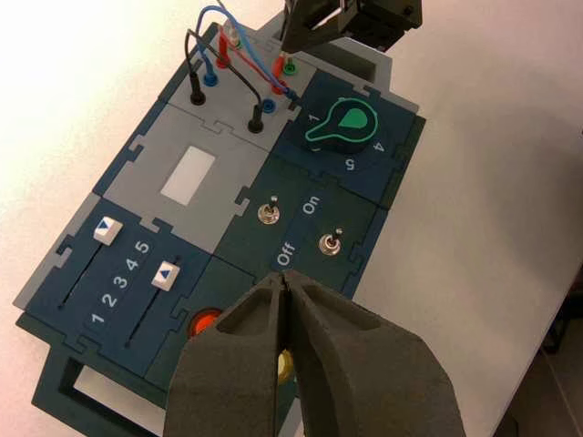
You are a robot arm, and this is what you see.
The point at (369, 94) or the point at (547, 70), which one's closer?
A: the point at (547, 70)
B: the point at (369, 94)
B
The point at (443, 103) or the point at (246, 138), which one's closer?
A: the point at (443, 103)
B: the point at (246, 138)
B
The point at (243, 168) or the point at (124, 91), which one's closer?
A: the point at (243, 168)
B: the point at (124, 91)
A
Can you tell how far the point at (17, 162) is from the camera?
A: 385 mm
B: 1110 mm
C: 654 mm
A
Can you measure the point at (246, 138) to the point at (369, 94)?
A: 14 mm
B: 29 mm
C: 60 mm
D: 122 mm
D
